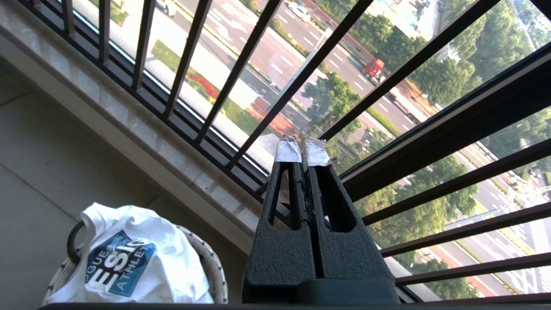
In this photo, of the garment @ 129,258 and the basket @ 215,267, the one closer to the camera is the garment.
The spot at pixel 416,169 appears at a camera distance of 564 mm.
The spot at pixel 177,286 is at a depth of 545 mm.
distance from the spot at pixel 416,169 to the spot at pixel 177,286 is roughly 527 mm
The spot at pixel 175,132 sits 756 mm from the camera.
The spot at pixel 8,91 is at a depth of 814 mm.
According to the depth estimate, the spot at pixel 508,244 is 596 mm from the camera.
